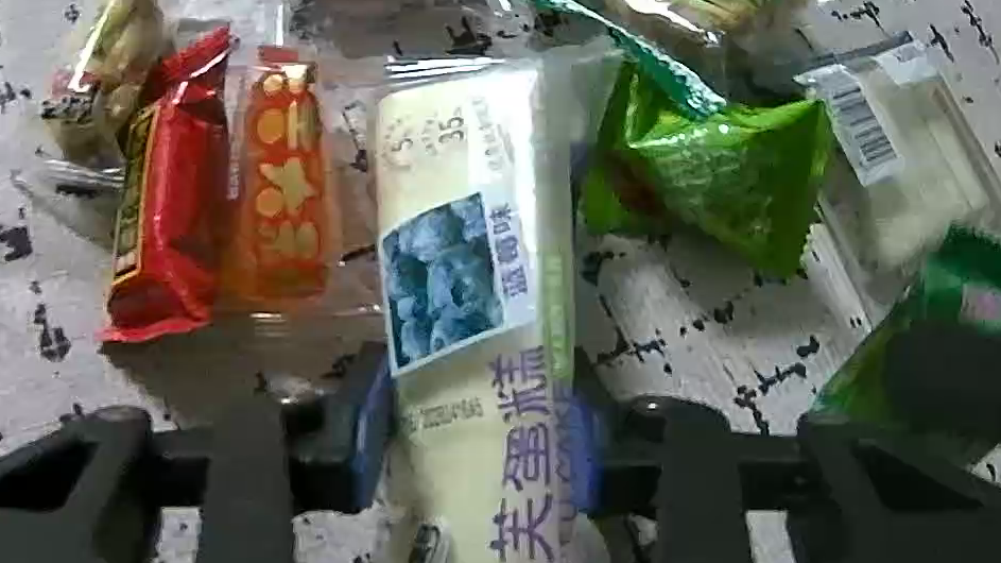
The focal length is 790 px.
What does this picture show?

A black gripper is at a long cream-coloured packaged cake, with other wrapped snacks in red, orange and green around it on a white surface with dark marks.

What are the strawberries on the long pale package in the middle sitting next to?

They're blueberries, not strawberries, beside some printed characters.

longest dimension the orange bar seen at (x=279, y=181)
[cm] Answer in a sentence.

Lengthwise, the orange bar seen at (x=279, y=181) comes in at around 5.2 centimetres.

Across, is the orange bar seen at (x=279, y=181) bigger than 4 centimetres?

no

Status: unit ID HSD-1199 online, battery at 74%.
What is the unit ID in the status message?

The unit ID is HSD-1199.

